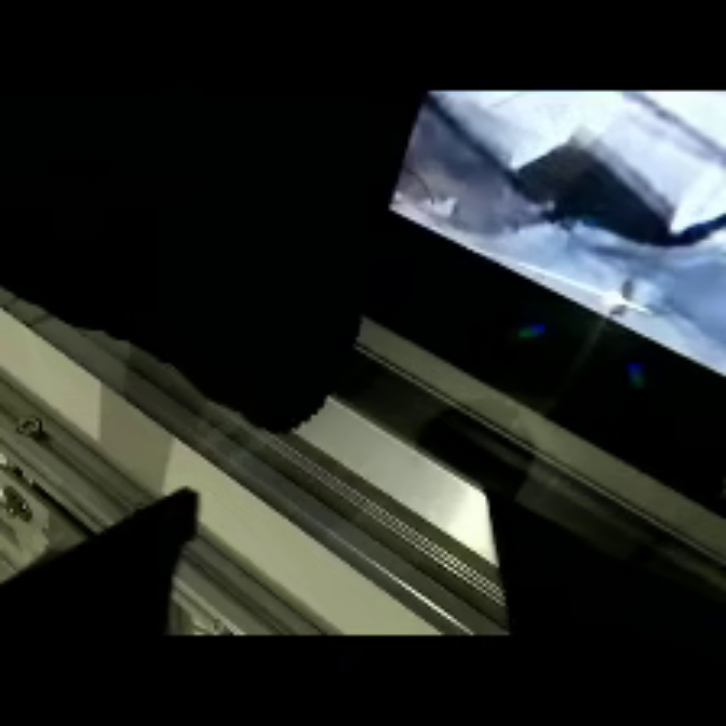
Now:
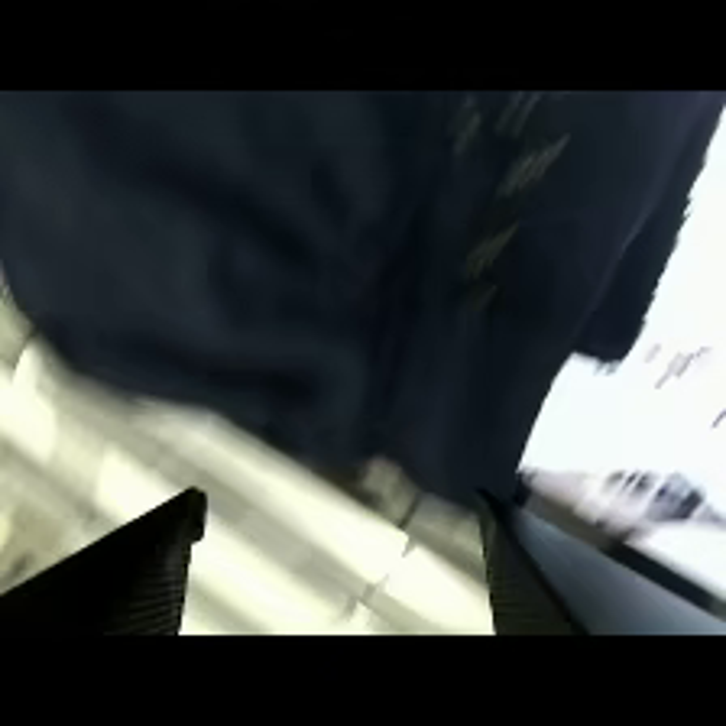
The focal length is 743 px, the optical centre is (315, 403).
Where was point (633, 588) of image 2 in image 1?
on the gripper
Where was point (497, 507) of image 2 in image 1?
on the gripper
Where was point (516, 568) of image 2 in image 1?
on the gripper
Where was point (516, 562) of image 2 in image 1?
on the gripper
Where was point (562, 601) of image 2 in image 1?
on the gripper
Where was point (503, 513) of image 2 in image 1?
on the gripper
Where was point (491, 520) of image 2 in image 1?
on the gripper
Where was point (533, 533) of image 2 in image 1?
on the gripper
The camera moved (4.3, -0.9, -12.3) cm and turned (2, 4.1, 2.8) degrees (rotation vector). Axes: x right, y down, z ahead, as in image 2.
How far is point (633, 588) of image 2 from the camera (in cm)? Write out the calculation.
Match in image 1: it moves with the camera, so can't triangulate
Depth ≈ 11.7 cm
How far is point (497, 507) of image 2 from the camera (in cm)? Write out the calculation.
Match in image 1: it moves with the camera, so can't triangulate
Depth ≈ 15.5 cm
